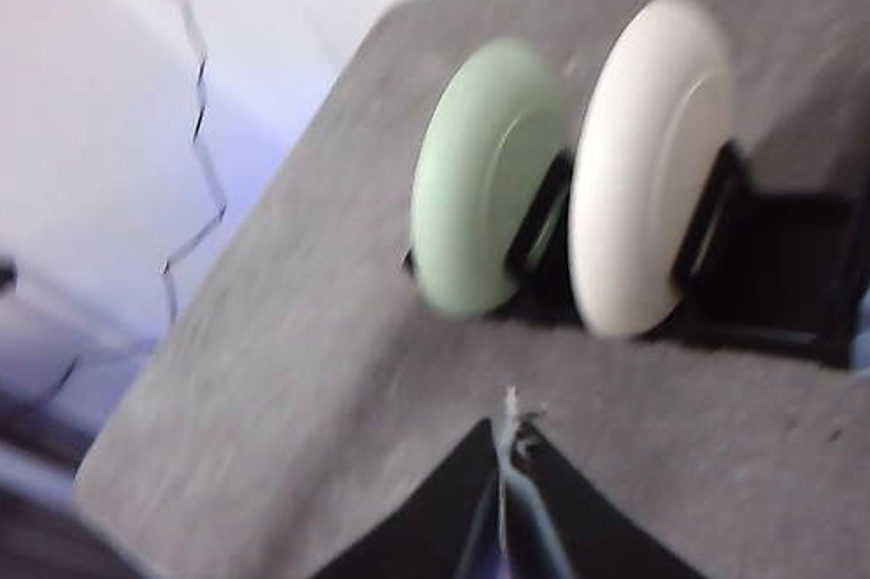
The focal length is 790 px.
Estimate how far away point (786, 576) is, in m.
0.41
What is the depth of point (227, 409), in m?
0.78
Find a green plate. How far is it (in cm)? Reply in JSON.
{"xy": [499, 121], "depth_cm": 50.3}
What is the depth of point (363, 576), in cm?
8.1
